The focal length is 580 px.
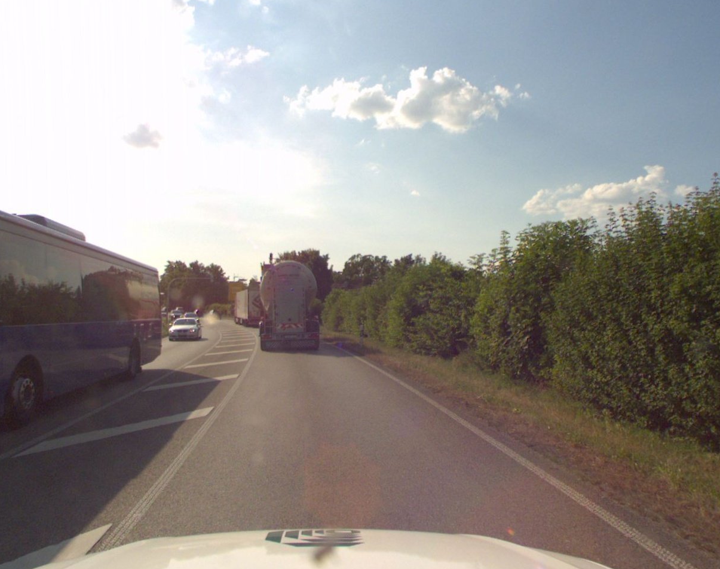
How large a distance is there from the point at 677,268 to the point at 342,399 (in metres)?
5.43

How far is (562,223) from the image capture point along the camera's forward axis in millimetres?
13590

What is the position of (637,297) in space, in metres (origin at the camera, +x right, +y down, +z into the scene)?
(3.70, 0.20, 8.30)

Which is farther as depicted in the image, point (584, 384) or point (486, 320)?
point (486, 320)

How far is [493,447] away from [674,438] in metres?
2.52

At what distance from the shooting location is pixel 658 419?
7982 mm

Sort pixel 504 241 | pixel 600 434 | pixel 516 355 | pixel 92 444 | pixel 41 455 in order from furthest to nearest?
pixel 504 241 > pixel 516 355 > pixel 600 434 > pixel 92 444 > pixel 41 455

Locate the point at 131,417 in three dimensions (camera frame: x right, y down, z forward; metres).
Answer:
(-3.51, 2.00, 8.41)

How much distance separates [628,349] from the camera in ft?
27.5

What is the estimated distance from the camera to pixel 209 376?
14.4 m

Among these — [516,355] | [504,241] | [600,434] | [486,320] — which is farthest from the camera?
[486,320]

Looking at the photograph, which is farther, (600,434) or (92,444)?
(600,434)

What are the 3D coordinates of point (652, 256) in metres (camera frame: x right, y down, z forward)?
(3.82, -0.36, 8.17)

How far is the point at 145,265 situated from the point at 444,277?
1045 cm

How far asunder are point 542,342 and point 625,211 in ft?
11.3

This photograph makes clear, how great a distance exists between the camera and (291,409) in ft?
30.1

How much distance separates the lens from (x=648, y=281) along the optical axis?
816 centimetres

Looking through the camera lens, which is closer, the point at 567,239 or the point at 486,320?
the point at 567,239

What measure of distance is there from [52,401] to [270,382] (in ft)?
16.9

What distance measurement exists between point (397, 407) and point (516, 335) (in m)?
5.27

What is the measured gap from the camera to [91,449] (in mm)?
6377

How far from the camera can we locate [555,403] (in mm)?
10234

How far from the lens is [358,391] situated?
11.3 meters
